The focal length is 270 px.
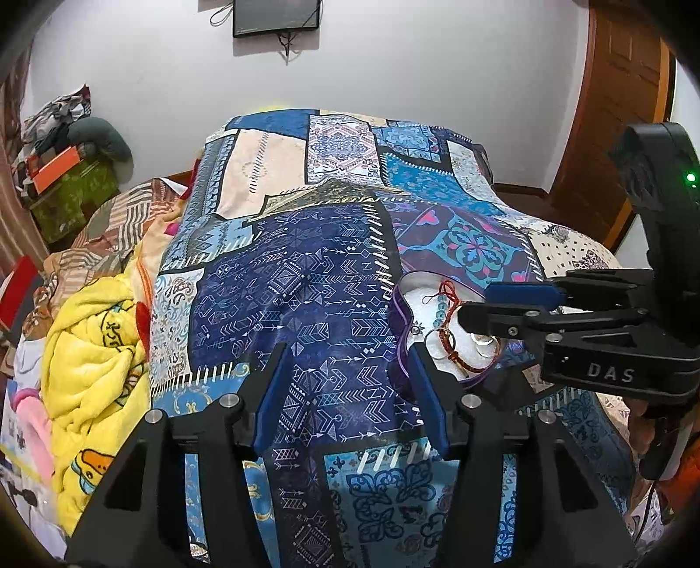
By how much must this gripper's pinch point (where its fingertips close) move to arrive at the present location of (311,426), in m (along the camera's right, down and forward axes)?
(-0.026, 0.060, 0.026)

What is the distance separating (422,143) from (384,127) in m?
0.12

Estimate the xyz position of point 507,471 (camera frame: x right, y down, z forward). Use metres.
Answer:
(0.102, 0.125, 0.121)

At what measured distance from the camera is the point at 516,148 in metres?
1.49

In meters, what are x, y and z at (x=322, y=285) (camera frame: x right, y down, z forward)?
(-0.025, 0.004, 0.232)

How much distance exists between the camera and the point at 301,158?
555 millimetres

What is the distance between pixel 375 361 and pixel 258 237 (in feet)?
0.62

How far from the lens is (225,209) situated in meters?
0.40

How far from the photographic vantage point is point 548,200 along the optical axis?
1746mm

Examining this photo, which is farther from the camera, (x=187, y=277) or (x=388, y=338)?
(x=187, y=277)

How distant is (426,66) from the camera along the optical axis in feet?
3.46

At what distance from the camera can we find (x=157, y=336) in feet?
0.82

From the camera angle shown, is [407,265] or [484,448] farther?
[407,265]

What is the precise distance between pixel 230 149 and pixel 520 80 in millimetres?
1793

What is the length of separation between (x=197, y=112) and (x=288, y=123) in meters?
0.89

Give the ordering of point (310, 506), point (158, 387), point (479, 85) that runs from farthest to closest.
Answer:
point (479, 85), point (158, 387), point (310, 506)

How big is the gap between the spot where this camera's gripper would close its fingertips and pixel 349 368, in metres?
0.06

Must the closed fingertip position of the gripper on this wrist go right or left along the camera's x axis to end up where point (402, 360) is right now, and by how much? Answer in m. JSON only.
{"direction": "right", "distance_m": 0.032}

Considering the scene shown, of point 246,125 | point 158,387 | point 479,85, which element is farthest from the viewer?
point 479,85

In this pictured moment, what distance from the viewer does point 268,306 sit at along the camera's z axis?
0.685 ft

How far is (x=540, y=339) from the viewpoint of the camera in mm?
95

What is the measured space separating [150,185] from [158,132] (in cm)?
66.8

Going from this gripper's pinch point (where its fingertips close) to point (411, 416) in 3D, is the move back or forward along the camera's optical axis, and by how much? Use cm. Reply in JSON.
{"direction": "forward", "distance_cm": 2.5}

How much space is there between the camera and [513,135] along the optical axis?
1.41 metres

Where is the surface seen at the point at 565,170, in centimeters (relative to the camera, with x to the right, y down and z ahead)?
(167.2, -87.1, 146.7)

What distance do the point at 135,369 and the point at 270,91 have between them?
1336 mm

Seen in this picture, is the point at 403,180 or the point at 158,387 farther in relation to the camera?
the point at 403,180
